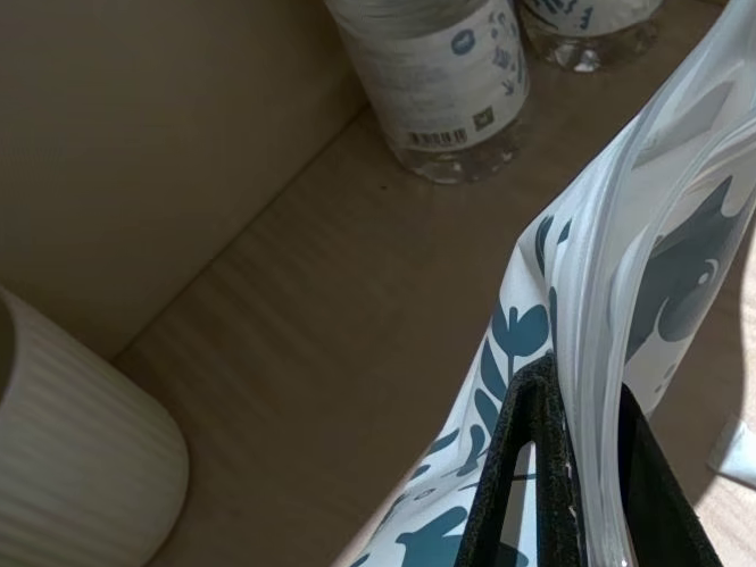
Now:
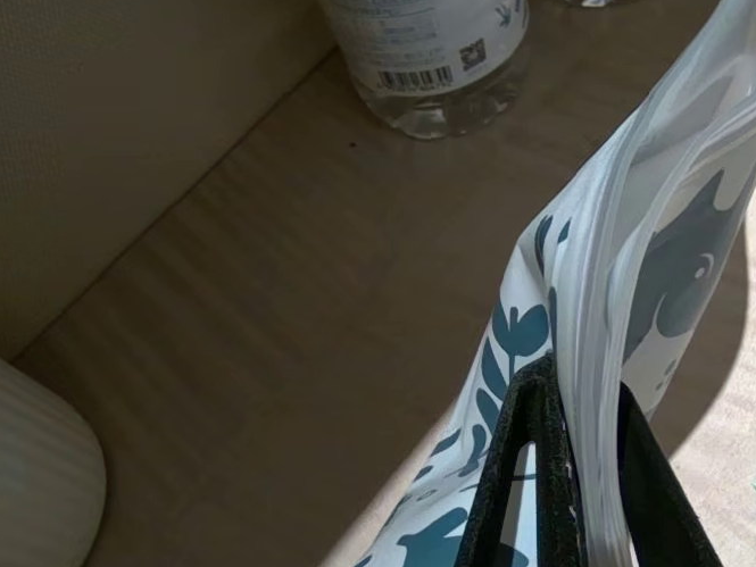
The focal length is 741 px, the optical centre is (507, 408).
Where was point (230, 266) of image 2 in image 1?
[284, 289]
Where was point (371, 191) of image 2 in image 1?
[399, 226]
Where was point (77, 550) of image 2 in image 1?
[169, 516]
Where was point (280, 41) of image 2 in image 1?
[324, 102]
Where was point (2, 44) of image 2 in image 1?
[116, 119]
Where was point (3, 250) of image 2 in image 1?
[106, 277]
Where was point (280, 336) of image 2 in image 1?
[326, 346]
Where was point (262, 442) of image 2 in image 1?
[313, 431]
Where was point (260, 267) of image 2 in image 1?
[309, 290]
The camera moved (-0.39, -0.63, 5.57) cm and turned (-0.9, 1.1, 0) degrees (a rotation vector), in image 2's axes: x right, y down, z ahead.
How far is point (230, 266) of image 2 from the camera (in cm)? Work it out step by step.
Same point in image 1: (284, 289)
Lens distortion: small
With the camera's turn undone = (284, 289) rotated by (0.9, -1.1, 0) degrees = (268, 276)
Disparity in x = 268 - 230 = 38 px
Pixels from centre = 268 - 507 = -239 px
Depth = (focal length · move right - pixels from centre · move ahead) / disparity = (741 · (-0.39) - (-239) · 5.57) / 38 = (-288.99 - (-1331.23)) / 38 = 1042.24 / 38 = 27.4 cm
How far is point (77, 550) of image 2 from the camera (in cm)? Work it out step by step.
Same point in image 1: (169, 516)
Lens distortion: small
With the camera's turn undone = (169, 516) rotated by (0.9, -1.1, 0) degrees = (152, 505)
Disparity in x = 152 - 77 = 75 px
Pixels from centre = 152 - 507 = -355 px
Depth = (focal length · move right - pixels from centre · move ahead) / disparity = (741 · (-0.39) - (-355) · 5.57) / 75 = (-288.99 - (-1977.35)) / 75 = 1688.36 / 75 = 22.5 cm
